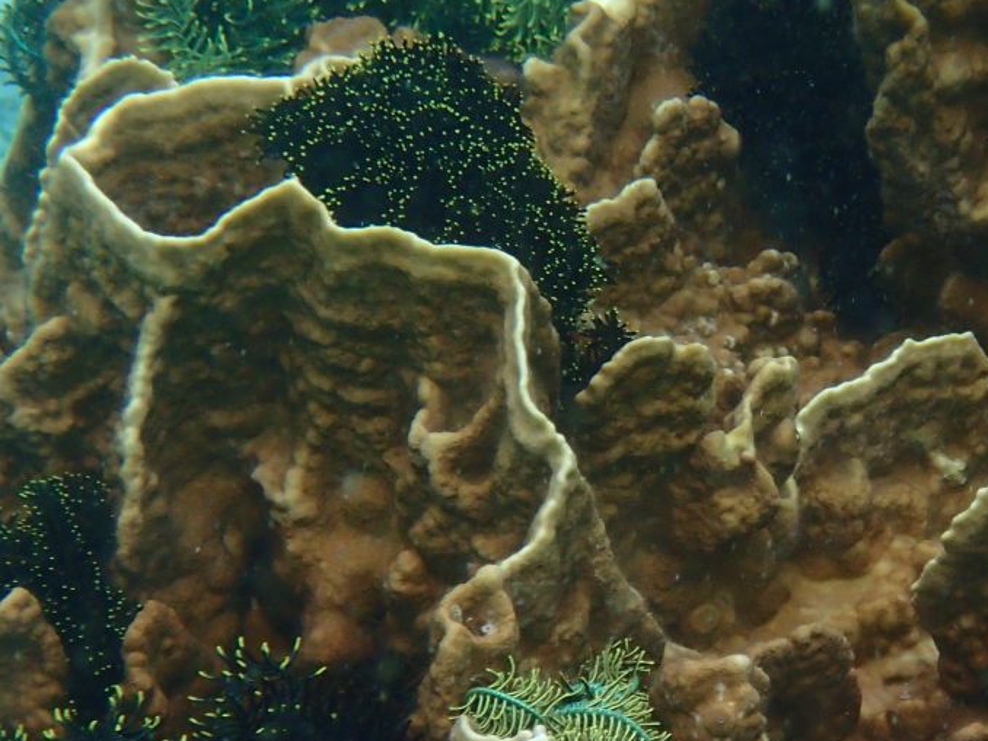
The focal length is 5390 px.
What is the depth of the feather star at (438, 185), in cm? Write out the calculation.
Endpoints: (297, 88), (620, 348)
Actual size ~ 18.5 cm
Size in pixels = sqrt((620 - 297)**2 + (348 - 88)**2) = 415 px
Depth = focal length * actual size / size in pixels = 5390 * 18.5 / 415 = 240.3 cm
